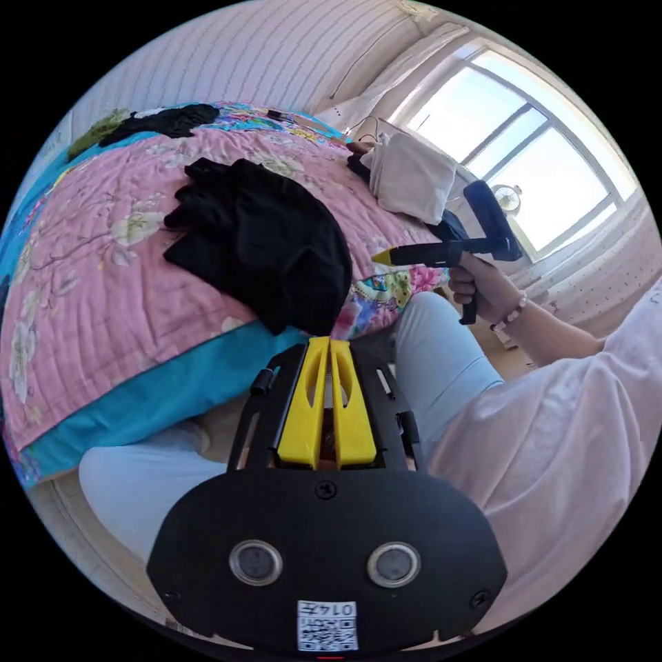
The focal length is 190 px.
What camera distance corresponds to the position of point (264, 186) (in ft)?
1.092

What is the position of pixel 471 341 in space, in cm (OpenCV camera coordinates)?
(31.1, 0.7, 37.5)

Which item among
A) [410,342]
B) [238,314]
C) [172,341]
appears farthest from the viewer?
[410,342]

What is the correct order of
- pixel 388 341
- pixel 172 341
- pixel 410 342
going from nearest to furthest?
1. pixel 172 341
2. pixel 410 342
3. pixel 388 341

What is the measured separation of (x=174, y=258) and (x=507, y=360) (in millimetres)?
2278

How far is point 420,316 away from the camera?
0.479 metres

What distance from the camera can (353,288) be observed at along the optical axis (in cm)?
41.8

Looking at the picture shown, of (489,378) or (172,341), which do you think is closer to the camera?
(172,341)

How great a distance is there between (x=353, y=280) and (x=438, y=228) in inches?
28.44

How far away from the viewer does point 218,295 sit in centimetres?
26.5

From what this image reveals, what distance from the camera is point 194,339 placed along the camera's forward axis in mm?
235

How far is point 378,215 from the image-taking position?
0.584 m

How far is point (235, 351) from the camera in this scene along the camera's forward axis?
28.1 centimetres

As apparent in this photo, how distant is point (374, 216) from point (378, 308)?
13.41 inches

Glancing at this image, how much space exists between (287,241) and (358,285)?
182 mm

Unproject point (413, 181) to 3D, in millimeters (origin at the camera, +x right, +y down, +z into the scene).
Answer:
(317, -624, 587)

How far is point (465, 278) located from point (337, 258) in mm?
260

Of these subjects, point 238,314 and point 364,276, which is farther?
point 364,276

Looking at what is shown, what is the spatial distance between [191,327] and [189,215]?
21.1cm

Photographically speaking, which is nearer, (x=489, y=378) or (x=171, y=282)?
(x=171, y=282)

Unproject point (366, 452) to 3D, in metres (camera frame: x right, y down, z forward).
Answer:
(0.012, 0.040, 0.061)

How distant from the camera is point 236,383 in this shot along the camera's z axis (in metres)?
0.295

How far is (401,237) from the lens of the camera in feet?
1.953
